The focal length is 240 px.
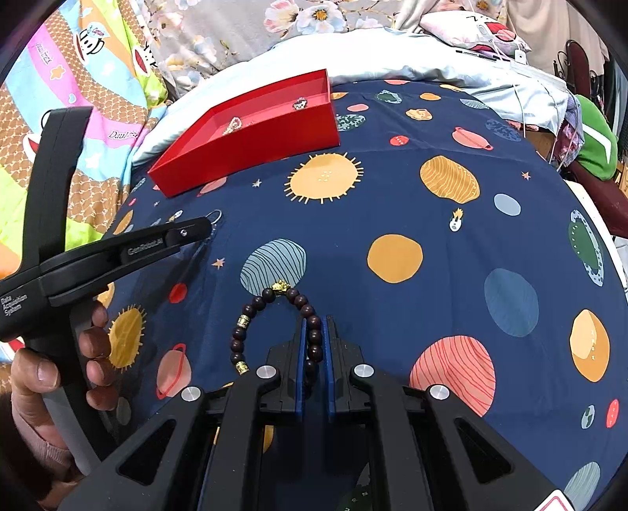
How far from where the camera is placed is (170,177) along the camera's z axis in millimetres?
258

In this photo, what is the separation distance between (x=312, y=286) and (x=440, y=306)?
2.99 inches

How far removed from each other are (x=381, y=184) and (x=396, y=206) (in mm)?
27

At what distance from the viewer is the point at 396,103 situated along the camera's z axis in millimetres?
281

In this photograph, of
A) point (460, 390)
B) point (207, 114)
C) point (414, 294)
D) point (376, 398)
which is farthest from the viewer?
point (207, 114)

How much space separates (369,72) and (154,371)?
519 millimetres

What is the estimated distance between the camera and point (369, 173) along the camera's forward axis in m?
0.195

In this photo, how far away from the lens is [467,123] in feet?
0.718

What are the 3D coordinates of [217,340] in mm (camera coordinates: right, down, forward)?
(-62, 54, 141)

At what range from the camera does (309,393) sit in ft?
0.351

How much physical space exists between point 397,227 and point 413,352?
8.2cm

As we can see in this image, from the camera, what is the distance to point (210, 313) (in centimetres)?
15.6

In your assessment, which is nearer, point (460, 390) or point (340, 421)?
point (340, 421)

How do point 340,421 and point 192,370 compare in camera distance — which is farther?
point 192,370

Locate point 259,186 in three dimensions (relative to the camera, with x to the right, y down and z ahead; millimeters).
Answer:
(-53, -67, 228)

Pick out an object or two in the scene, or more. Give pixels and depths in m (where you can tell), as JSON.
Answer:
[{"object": "dark wooden bead bracelet", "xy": [271, 327]}, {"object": "tray", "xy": [251, 145], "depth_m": 0.232}, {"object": "ring", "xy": [215, 215]}]

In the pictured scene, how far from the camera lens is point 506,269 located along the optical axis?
0.114 meters

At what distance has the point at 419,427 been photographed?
0.059 metres
